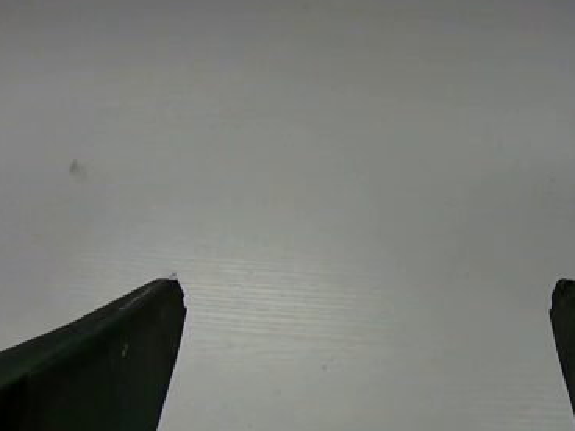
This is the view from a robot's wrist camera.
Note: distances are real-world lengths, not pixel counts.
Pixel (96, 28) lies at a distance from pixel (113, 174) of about 0.160 metres.
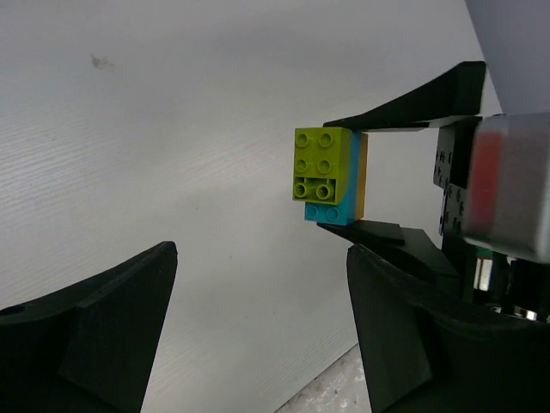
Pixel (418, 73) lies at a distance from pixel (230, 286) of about 0.436 metres.
